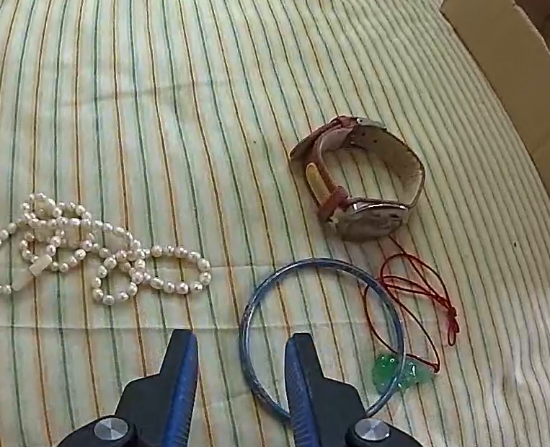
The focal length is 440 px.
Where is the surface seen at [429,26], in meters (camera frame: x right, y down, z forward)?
(0.121, -0.151, 0.305)

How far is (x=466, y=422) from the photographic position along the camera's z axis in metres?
0.176

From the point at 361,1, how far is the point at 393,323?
229mm

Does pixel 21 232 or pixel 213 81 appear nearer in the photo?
pixel 21 232

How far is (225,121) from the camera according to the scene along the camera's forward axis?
201 mm

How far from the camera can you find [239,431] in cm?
14.5

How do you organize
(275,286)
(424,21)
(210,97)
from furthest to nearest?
(424,21) > (210,97) > (275,286)

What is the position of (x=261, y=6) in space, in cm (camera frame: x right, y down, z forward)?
(-0.6, -13.3, 24.8)

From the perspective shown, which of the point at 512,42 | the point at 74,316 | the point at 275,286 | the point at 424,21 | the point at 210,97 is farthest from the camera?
the point at 424,21

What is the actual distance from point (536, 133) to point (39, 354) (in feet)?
1.032

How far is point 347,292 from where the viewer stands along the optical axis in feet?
0.603

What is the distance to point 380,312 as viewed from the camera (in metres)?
0.185

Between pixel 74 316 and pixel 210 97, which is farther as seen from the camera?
pixel 210 97

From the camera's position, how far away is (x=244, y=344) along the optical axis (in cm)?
15.8

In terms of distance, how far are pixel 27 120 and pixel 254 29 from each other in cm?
13.4

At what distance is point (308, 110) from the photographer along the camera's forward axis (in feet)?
0.732

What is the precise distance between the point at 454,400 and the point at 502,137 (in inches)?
7.19

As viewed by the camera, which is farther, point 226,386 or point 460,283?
point 460,283

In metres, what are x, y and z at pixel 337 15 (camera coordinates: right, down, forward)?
(0.043, -0.136, 0.267)

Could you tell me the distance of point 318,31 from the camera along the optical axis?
25.4 centimetres

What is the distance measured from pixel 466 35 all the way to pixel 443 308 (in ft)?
0.745

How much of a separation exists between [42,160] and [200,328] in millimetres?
94

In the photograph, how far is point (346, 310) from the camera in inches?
7.08
